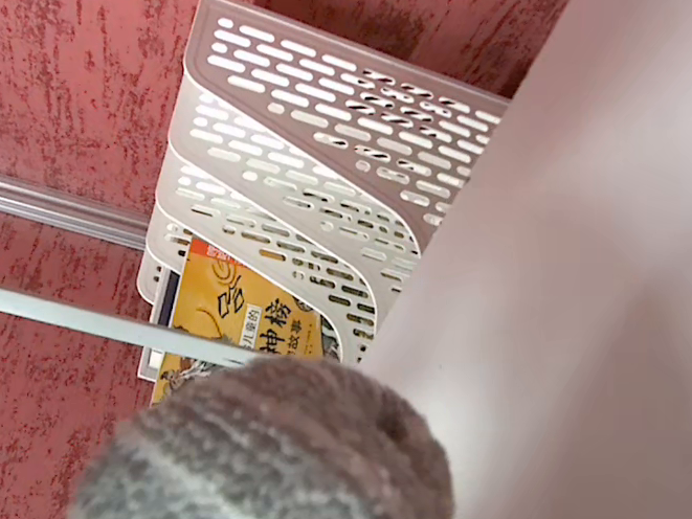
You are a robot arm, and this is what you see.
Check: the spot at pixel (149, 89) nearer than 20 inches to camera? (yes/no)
no

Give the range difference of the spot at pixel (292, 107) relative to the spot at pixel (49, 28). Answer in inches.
Around -6.3 inches, I think.

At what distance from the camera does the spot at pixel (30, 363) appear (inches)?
Approximately 33.4 inches.

